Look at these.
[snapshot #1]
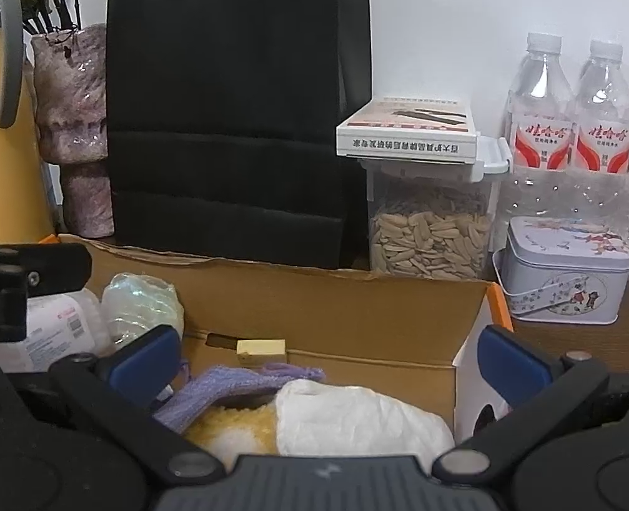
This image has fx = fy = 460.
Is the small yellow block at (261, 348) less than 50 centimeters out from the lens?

yes

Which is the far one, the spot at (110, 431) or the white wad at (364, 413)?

Looks like the white wad at (364, 413).

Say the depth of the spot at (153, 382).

Its depth is about 10.9 centimeters.

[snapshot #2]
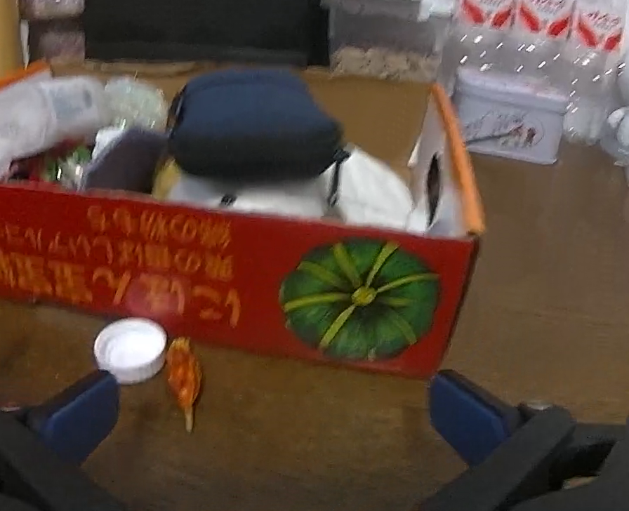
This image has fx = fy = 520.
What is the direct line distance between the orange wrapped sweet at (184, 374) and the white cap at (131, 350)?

About 2.8 centimeters.

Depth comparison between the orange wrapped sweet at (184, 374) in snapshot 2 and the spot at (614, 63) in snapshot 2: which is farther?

My answer is the spot at (614, 63) in snapshot 2.

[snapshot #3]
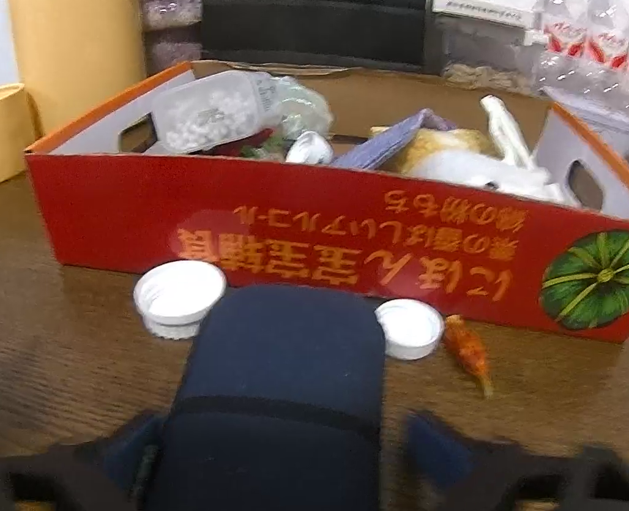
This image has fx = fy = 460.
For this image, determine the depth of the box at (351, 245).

Approximately 19.5 centimeters.

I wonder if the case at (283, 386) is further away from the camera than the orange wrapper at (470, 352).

no

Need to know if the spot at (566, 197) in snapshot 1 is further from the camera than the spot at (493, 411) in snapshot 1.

yes

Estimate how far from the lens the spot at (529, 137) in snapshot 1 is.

36.6 centimeters from the camera.

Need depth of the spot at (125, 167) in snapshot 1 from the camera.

Its depth is about 44.1 centimeters.

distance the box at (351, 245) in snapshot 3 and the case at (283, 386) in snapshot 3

They're about 8.4 centimeters apart.

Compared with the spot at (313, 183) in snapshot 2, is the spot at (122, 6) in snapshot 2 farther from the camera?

yes

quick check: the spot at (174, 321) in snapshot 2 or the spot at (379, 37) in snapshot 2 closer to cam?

Should be the spot at (174, 321) in snapshot 2.

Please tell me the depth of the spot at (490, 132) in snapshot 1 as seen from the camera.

Depth: 42.6 centimeters.

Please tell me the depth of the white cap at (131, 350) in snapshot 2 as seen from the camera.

20.2 centimeters, roughly.

